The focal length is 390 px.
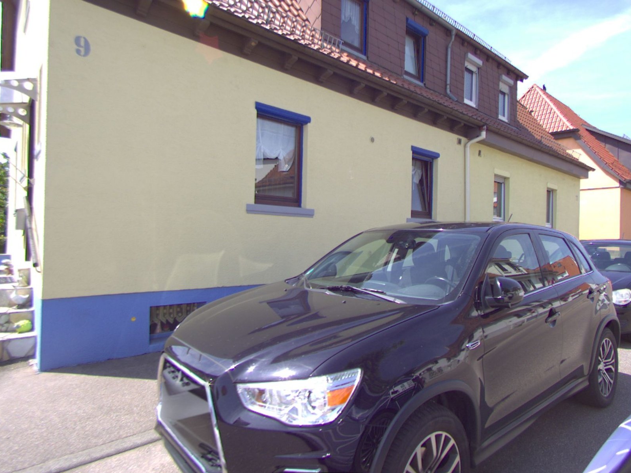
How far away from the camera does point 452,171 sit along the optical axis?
27.9 ft

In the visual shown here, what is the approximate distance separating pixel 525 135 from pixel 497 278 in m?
8.43

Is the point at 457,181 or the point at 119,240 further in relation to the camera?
the point at 457,181

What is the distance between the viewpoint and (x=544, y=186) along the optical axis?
38.8 feet

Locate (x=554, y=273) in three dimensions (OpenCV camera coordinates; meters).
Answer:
(2.25, 0.33, 3.66)

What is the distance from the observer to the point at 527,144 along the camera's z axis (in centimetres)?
1033

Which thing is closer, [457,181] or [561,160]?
[457,181]

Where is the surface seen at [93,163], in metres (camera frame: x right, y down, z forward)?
(-2.31, -0.73, 4.09)

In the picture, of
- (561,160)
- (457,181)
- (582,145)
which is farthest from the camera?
(582,145)

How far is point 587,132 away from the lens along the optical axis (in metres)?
20.3

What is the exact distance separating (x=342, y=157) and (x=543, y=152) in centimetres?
769

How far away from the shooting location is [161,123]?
453 centimetres

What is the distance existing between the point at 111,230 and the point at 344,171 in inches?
142

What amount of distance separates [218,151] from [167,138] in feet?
2.15

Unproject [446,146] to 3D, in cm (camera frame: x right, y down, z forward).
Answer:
(281, -185, 835)

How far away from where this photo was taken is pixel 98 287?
4.13 meters

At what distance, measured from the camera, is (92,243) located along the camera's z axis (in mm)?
4099

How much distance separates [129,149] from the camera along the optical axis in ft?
14.1

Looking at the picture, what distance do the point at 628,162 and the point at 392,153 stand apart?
21126mm

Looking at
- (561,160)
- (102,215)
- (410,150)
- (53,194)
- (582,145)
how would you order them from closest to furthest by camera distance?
(53,194)
(102,215)
(410,150)
(561,160)
(582,145)

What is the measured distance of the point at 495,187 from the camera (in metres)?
10.2

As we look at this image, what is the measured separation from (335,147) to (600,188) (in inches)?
701

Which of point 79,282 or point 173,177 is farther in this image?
point 173,177
